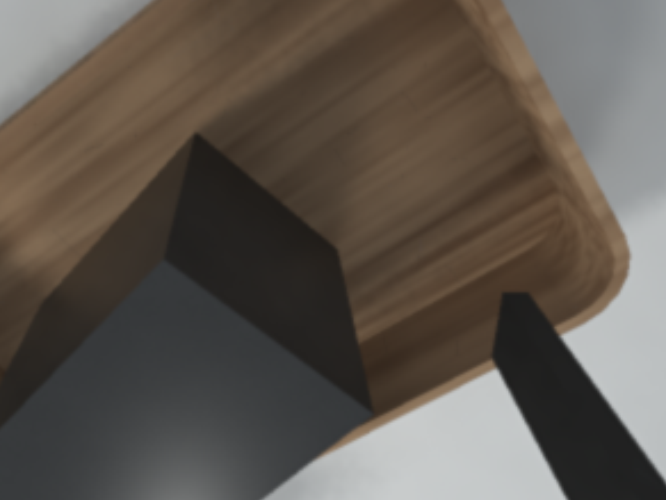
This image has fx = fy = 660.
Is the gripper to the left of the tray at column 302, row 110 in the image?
Yep
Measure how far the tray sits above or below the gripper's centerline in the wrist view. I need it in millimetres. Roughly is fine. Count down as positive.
-28
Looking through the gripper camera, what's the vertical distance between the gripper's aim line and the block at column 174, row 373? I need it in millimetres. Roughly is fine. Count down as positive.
+6
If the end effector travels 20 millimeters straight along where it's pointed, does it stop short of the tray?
Yep
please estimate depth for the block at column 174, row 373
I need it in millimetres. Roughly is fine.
124
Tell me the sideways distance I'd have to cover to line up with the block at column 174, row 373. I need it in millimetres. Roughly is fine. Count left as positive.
+7
